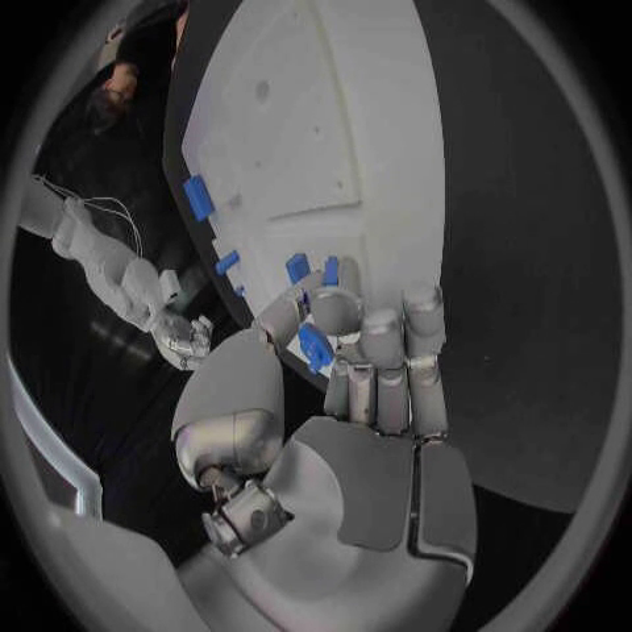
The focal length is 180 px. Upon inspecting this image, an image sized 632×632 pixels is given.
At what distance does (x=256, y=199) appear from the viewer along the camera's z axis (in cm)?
16.5

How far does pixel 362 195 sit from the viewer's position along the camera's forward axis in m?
0.10

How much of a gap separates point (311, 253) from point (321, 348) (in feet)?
0.35

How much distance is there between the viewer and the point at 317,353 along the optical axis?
0.785 feet

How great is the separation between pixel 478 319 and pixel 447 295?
2.5 centimetres

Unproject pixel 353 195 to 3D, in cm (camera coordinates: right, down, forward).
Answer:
(2.0, -5.8, 9.9)

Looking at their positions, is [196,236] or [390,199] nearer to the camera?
[390,199]

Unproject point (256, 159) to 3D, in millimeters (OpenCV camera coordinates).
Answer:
(-56, -111, 133)

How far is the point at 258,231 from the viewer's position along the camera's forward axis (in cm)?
20.1

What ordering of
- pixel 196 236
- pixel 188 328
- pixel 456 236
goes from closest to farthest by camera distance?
pixel 456 236, pixel 188 328, pixel 196 236

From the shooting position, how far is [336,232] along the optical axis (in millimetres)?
126

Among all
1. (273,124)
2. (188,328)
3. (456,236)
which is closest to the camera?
(456,236)

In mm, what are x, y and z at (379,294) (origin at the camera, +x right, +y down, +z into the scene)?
(47, -14, 136)

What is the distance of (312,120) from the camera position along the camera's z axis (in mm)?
85

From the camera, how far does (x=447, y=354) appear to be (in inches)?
4.91

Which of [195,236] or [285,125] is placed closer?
[285,125]

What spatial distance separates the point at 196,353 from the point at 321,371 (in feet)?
0.77

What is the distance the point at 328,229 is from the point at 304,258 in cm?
3.4

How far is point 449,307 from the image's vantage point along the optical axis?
4.07 inches

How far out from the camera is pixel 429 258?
9.5cm

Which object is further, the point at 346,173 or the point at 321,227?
the point at 321,227

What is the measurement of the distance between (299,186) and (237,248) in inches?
6.48

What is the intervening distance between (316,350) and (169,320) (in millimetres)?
298
